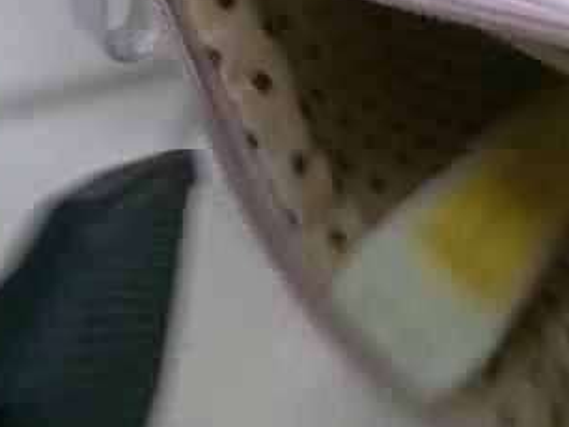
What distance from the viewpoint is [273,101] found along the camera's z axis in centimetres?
12.2

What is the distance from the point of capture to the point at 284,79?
123 mm

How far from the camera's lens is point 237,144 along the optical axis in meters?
0.121

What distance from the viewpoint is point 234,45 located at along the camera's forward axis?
0.379 feet

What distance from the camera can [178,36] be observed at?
0.114 metres

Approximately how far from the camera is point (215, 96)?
0.117 m
